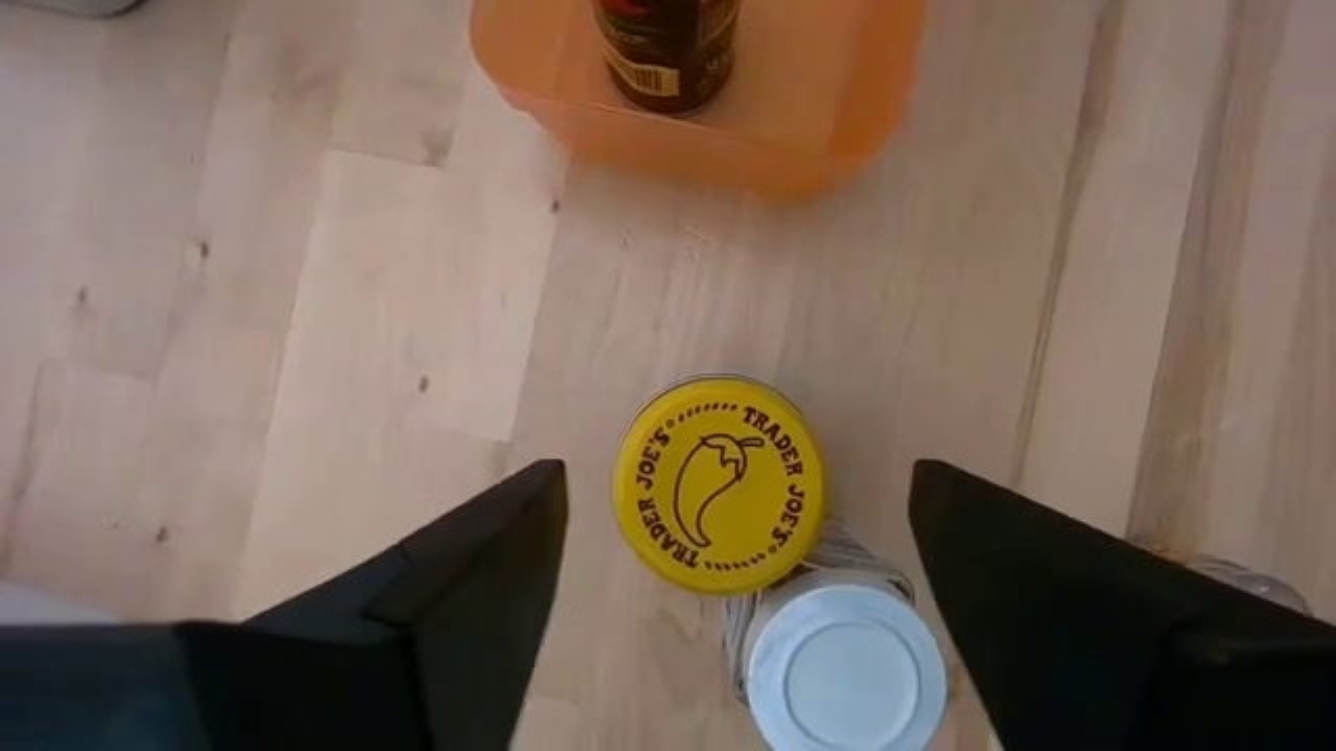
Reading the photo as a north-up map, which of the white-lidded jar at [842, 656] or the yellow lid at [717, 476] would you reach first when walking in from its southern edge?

the white-lidded jar

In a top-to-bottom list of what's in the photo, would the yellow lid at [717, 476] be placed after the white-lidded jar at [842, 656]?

no

